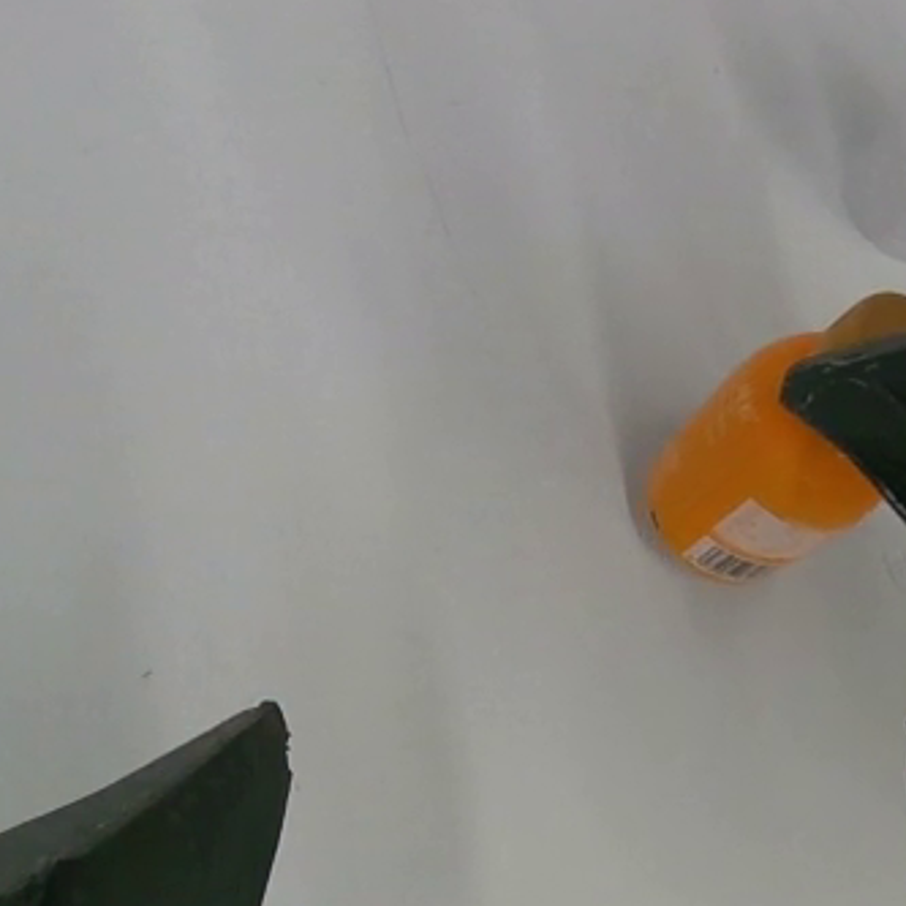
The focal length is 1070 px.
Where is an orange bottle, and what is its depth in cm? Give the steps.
Location: (752, 491)
Edge pixels: (754, 357), (856, 524)
Apparent size = √((856 − 754)² + (524 − 357)²) = 196 px
Real size ≈ 6.3 cm
Distance = focal length × real size ÷ apparent size = 1070 × 6.3 ÷ 196 = 34.4 cm
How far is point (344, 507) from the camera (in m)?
0.360
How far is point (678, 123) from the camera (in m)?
0.467
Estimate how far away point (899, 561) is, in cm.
44.0
